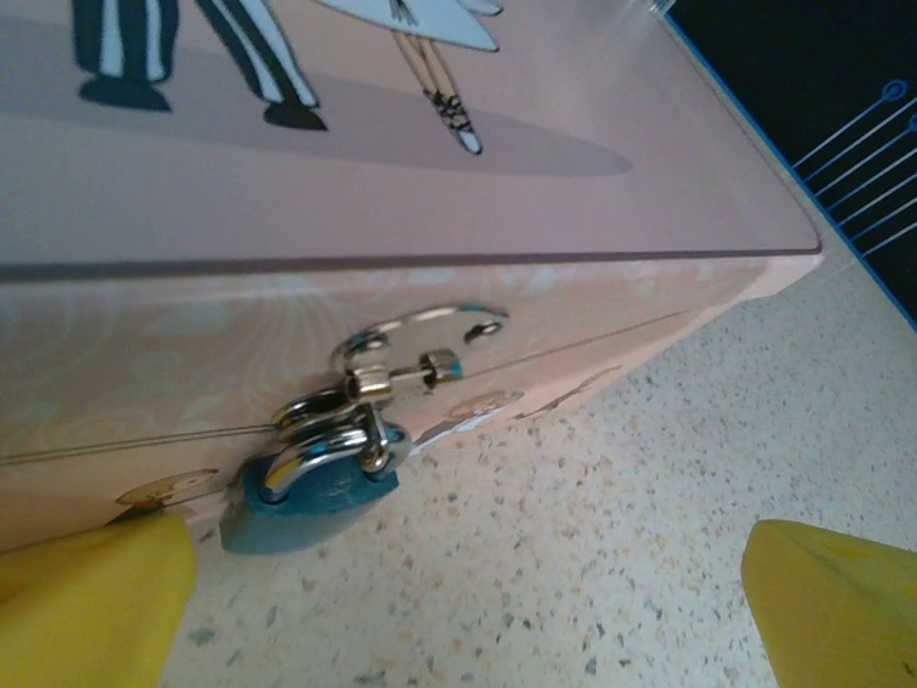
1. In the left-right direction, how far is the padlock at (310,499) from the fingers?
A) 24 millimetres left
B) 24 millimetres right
A
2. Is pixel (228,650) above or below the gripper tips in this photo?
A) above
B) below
B
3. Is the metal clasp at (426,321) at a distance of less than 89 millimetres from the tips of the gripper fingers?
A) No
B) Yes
B
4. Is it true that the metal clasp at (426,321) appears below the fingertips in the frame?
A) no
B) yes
A
